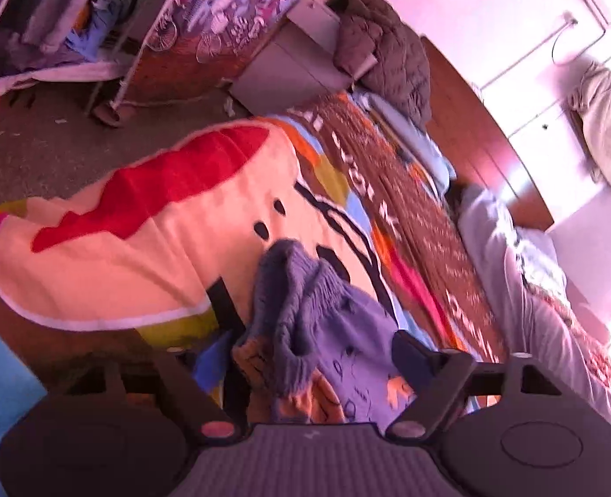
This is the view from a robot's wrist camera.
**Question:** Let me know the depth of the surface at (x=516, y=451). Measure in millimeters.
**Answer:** 44 millimeters

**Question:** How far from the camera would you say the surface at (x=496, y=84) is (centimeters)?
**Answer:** 153.4 centimeters

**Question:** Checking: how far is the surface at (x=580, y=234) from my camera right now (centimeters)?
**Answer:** 157.0 centimeters

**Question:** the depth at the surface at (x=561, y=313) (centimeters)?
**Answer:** 89.1 centimeters

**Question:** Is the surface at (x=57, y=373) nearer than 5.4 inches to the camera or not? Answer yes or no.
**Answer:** yes

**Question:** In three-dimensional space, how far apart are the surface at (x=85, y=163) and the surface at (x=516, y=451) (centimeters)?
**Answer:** 86.0 centimeters

